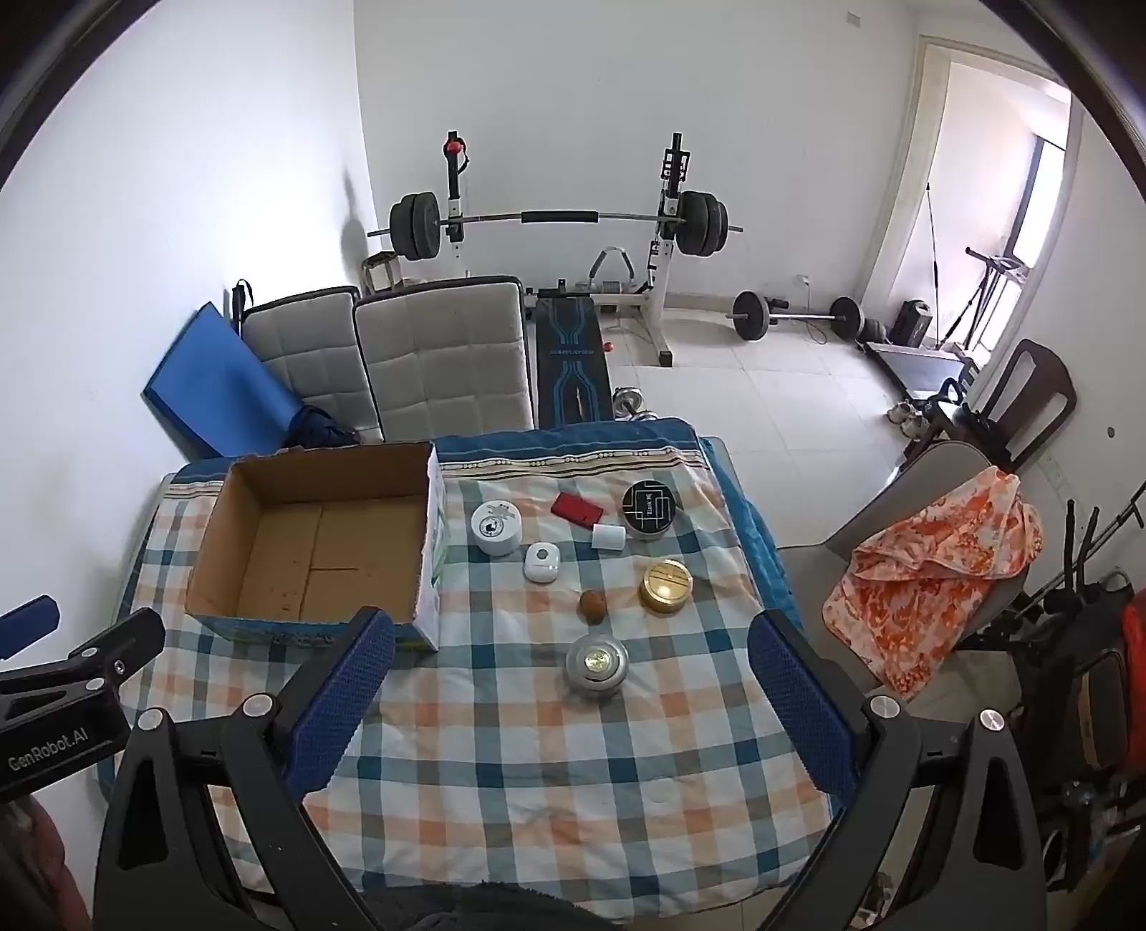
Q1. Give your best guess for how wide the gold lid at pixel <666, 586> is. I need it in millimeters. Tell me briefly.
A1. I'd put it at 62mm.

